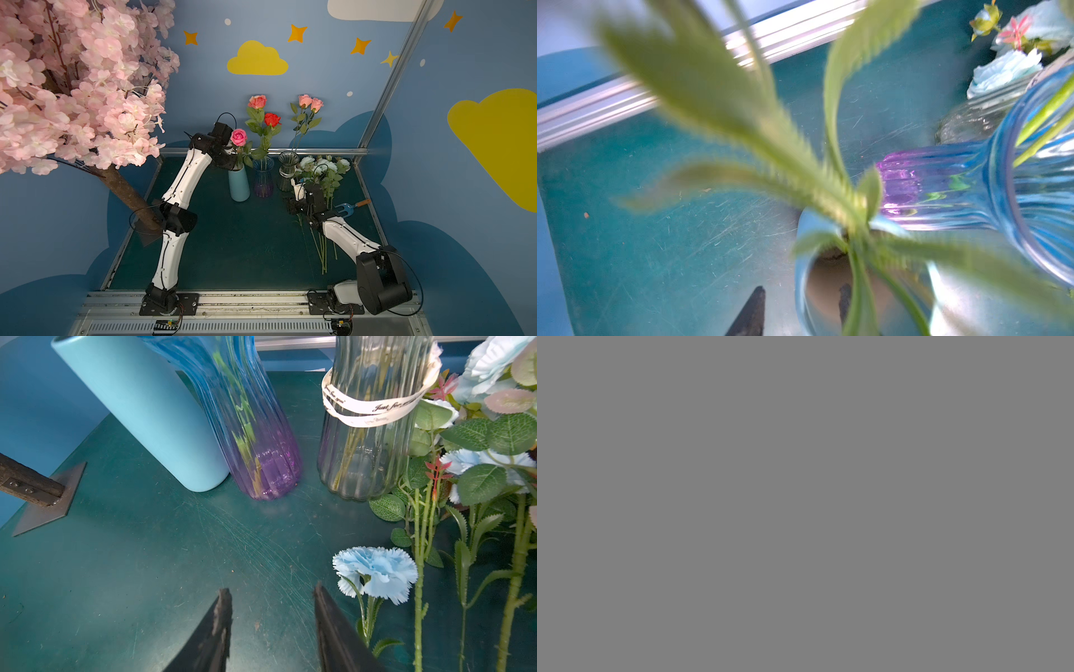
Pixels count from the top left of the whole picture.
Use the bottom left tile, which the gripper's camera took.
(1) how far should the hand go to the side and up or down to be in front of the cream ribbon at (377, 408)
No need to be exact. Don't use digits.
Solution: nine centimetres right / eight centimetres up
(2) How far does the TCP still need to travel forward to reach the level of the blue flowers at (375, 571)? No need to be exact. Don't use digits.
Solution: six centimetres
(3) Is the gripper going to be short of the cream ribbon at (377, 408) even after moving 24 centimetres in the direction it points?
Solution: no
(4) Please check if the fingers are aligned to the blue flowers at (375, 571) within 5 centimetres.
Solution: no
